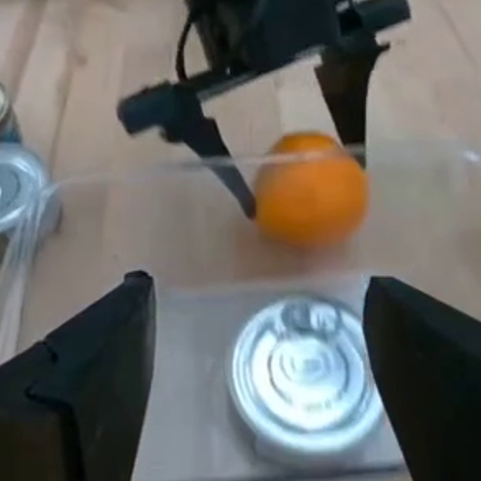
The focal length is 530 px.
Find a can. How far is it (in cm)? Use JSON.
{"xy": [302, 375], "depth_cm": 26.5}
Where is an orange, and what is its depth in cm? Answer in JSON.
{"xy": [311, 189], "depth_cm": 32.8}
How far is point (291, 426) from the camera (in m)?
0.250
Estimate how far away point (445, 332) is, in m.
0.077
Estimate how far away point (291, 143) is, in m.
0.341
